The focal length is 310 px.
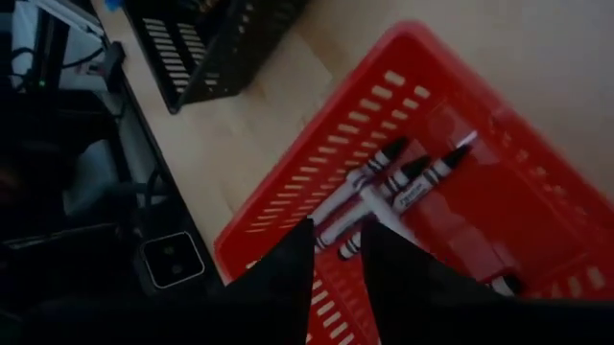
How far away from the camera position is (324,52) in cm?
18.4

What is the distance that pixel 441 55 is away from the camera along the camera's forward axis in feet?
0.31

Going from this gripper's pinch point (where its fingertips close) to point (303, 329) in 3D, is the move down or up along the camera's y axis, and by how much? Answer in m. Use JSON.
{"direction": "down", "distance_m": 0.019}

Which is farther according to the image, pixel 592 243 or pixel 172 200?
pixel 172 200

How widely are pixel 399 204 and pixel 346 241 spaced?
0.129 feet

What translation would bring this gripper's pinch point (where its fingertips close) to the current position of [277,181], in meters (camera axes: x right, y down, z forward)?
(-0.025, -0.015, 0.036)

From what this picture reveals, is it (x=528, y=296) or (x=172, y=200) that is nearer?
(x=528, y=296)

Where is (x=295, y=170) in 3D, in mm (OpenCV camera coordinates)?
(-6, -2, 143)

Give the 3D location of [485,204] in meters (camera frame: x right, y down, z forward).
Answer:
(0.077, 0.014, 0.137)

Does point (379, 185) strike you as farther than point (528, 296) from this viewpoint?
Yes

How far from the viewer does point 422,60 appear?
0.365ft

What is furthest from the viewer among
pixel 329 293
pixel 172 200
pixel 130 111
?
pixel 130 111

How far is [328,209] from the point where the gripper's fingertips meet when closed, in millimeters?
71

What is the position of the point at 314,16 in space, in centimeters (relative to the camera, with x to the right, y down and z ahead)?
(0.3, -9.4, 18.6)

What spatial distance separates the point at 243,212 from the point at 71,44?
0.49m

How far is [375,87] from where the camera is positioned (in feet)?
0.39

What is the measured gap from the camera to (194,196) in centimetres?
28.6

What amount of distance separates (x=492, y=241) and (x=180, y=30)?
25.2cm

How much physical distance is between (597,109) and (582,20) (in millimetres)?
33

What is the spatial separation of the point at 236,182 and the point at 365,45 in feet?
0.46

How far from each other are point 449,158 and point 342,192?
5.9cm

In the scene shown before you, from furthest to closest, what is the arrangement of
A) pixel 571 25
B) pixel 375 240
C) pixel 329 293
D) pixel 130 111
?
pixel 130 111 → pixel 329 293 → pixel 571 25 → pixel 375 240

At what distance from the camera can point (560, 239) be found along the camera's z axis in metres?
0.12

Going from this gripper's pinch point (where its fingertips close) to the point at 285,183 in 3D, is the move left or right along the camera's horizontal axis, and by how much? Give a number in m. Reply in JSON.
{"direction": "left", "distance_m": 0.022}

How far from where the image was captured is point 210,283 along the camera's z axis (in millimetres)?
265

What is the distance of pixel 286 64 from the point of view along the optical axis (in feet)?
0.67

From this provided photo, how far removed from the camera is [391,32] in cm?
10.0
